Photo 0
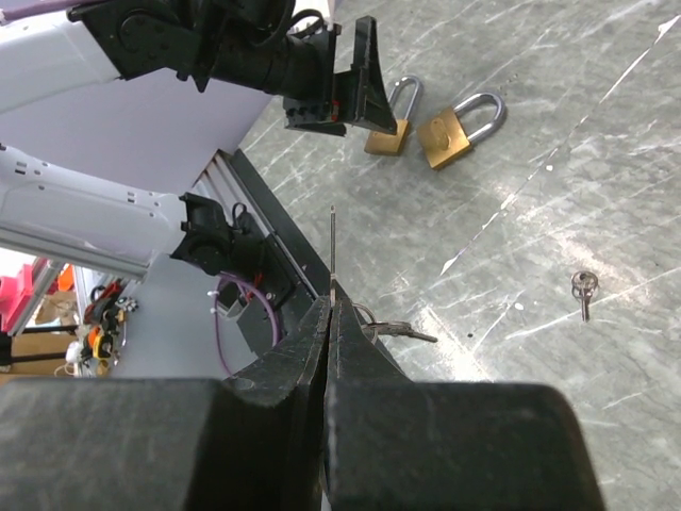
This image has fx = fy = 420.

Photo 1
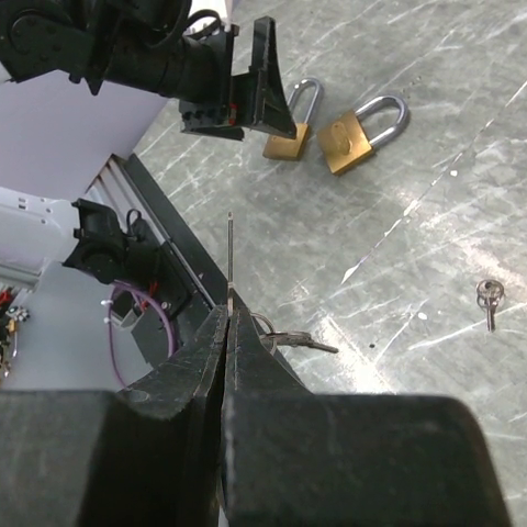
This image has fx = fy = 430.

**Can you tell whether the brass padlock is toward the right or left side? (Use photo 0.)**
right

